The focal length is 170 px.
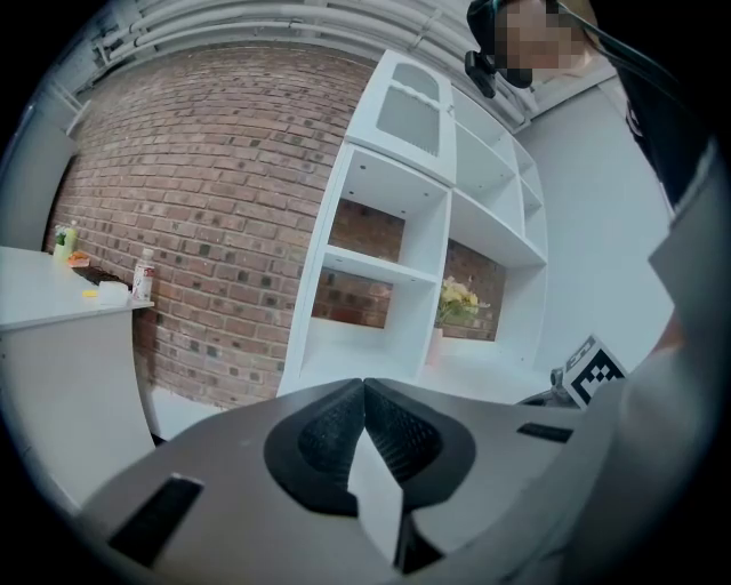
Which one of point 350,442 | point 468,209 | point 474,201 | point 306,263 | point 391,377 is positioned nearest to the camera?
point 350,442

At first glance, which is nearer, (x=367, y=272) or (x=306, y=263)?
(x=306, y=263)

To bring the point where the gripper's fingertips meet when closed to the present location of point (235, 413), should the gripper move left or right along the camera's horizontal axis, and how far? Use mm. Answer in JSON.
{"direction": "left", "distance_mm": 62}

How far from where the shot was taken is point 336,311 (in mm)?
616

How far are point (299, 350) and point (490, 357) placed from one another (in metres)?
0.962

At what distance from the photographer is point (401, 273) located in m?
0.355

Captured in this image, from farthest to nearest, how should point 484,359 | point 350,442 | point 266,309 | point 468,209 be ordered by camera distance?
point 484,359 > point 266,309 > point 468,209 > point 350,442

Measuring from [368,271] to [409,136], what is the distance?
1.194ft

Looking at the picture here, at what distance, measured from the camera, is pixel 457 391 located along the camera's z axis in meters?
0.348

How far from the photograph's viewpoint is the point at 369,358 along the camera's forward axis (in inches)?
17.84

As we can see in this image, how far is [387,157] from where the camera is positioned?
0.333 metres

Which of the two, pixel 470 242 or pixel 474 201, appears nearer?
pixel 474 201

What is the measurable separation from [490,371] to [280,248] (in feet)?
2.901

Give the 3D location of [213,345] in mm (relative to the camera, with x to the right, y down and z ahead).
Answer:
(-547, 203, 487)

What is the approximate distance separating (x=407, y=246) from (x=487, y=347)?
2.301 feet

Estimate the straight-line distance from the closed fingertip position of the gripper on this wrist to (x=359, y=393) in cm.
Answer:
2.1

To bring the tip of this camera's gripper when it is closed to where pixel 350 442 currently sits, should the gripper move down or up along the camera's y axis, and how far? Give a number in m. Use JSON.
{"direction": "down", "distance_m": 0.038}

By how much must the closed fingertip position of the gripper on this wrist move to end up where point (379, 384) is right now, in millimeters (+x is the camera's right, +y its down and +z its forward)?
(1, 3, -15)

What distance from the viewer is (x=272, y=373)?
0.556m

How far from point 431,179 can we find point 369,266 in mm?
270

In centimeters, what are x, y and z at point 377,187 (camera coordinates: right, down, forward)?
(3.6, -28.4, 43.9)

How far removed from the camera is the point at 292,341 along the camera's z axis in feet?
0.947

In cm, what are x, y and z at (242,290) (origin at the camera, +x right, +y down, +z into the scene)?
(-41.9, 0.4, 52.1)

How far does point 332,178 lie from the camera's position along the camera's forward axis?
0.996ft

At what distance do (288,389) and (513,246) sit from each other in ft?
2.817

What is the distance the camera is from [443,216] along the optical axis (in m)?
0.387
